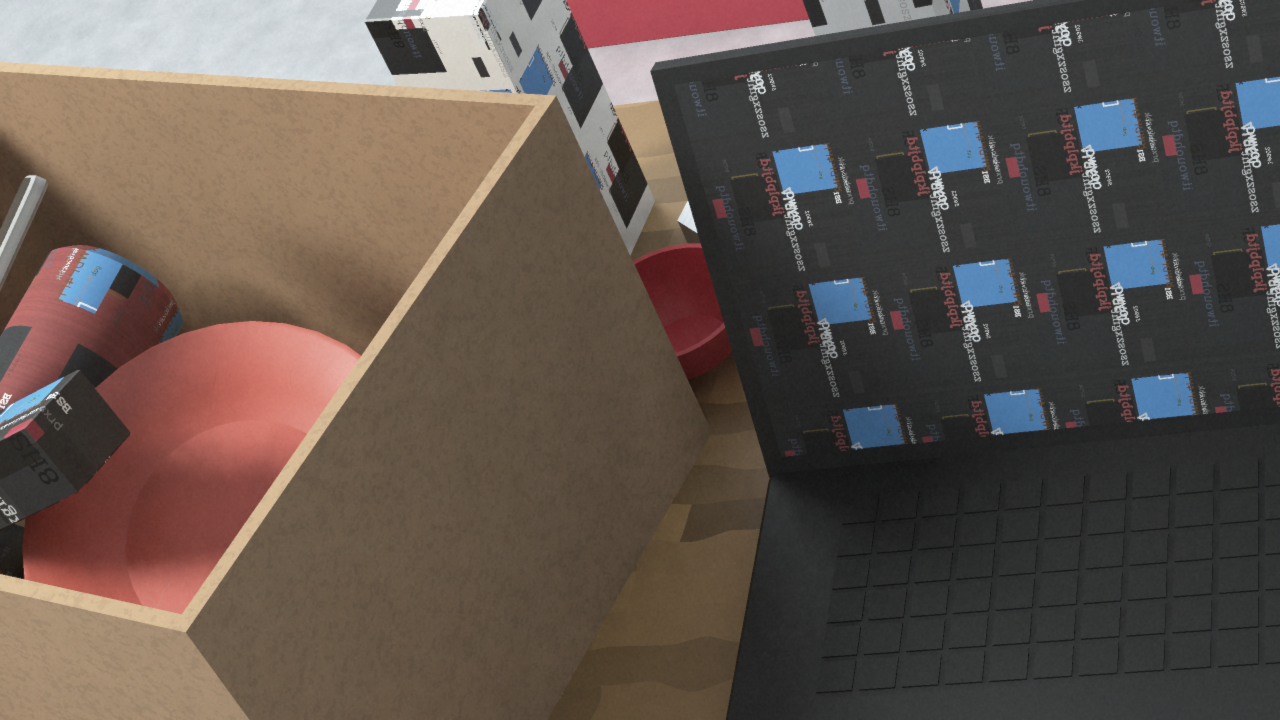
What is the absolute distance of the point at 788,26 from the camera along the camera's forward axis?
2.925 meters

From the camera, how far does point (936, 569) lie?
1.081 meters

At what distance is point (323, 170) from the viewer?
117.9cm

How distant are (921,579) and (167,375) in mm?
370

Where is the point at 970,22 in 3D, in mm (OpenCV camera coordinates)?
(137, -140, 1017)

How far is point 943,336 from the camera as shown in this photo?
109.6 centimetres

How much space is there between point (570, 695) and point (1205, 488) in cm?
29.9

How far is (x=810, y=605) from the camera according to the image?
3.584 ft

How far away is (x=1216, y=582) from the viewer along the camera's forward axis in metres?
1.026

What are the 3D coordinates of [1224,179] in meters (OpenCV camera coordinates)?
(0.244, -0.075, 1.023)

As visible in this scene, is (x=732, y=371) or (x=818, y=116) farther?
(x=732, y=371)

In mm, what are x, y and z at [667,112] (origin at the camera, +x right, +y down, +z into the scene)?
(12, -109, 1075)

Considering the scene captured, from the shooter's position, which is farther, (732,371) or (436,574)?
(732,371)

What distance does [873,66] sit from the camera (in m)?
1.038

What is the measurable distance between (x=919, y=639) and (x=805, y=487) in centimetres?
11.5

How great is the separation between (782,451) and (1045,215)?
179 mm

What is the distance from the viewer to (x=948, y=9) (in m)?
1.219

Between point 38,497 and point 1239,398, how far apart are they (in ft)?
1.743

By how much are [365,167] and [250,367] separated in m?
0.109

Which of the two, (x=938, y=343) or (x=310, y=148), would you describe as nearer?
(x=938, y=343)

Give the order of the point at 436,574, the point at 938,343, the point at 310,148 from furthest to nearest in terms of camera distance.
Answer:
1. the point at 310,148
2. the point at 938,343
3. the point at 436,574

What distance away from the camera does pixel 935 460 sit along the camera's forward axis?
1.129 meters

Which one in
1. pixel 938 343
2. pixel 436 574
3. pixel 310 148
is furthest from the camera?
pixel 310 148
